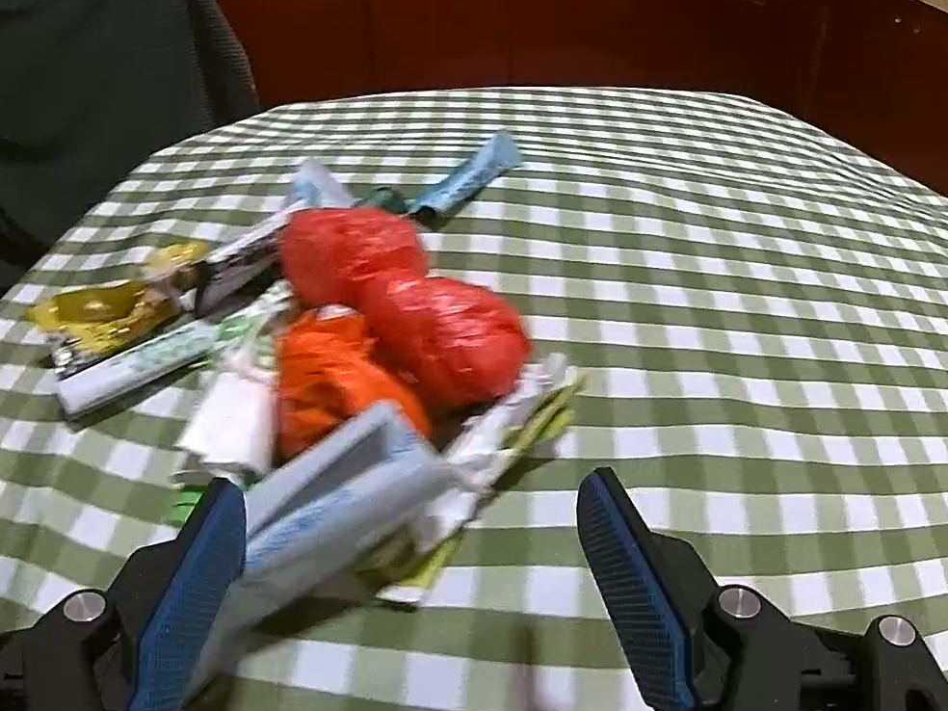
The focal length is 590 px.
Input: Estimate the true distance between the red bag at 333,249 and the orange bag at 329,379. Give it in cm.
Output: 5.4 cm
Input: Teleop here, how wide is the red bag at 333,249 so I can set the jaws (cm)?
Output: 5.1 cm
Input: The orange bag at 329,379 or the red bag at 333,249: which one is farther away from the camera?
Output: the red bag
